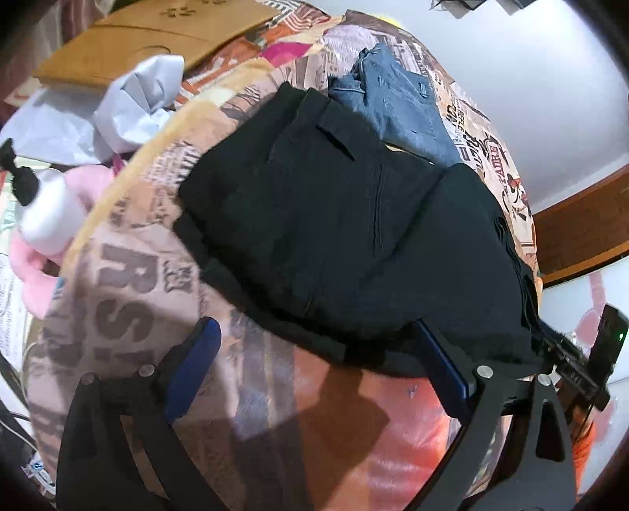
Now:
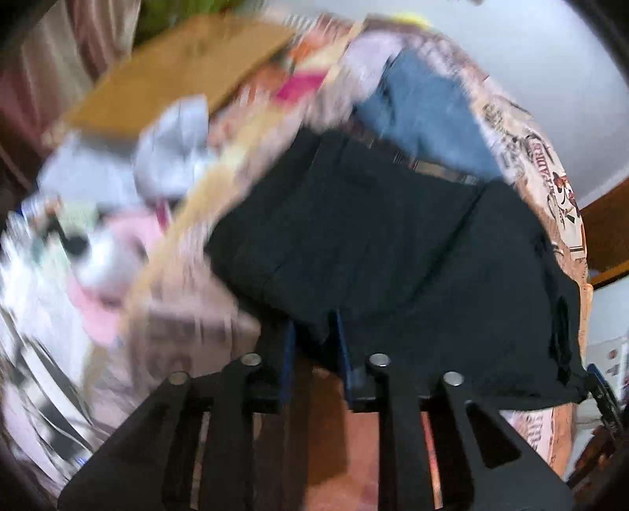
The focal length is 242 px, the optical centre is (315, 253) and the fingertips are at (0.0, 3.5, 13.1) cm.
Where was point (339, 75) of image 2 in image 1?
[321, 50]
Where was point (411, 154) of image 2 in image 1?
[379, 133]
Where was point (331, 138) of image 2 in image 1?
[315, 95]
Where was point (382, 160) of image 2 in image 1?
[359, 127]
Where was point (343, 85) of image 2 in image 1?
[324, 60]
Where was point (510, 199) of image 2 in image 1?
[472, 180]
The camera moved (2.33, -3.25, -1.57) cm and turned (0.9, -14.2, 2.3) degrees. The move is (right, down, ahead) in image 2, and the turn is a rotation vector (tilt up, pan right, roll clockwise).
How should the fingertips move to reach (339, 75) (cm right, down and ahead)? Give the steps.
Match in image 1: (321, 50)
Lens distortion: too large to triangulate
Depth by eye ≈ 23.0 cm
Right of the camera ≈ 2.8 cm
Down from the camera ≈ -21.2 cm
From the fingertips = (right, down, depth) − fingertips = (2.8, -21.2, 23.0) − (0.0, 3.5, 13.1) = (2.8, -24.7, 9.9) cm
Is that point where the fingertips would close? no
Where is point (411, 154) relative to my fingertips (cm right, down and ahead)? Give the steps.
Match in image 1: (379, 133)
Lens distortion: too large to triangulate
Depth by eye ≈ 28.0 cm
Right of the camera ≈ 12.5 cm
Down from the camera ≈ -12.9 cm
From the fingertips = (right, down, depth) − fingertips = (12.5, -12.9, 28.0) − (0.0, 3.5, 13.1) = (12.5, -16.4, 14.9) cm
Is that point where the fingertips would close? no
